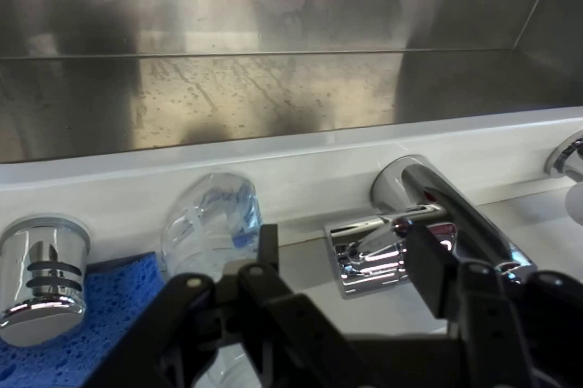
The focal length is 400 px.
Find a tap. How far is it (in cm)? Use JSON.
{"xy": [578, 160], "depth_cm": 36.0}
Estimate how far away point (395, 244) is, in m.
0.238
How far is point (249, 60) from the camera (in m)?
0.362
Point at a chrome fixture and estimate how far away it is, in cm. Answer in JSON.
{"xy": [46, 240], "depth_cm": 20.9}
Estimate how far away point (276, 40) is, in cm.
37.7
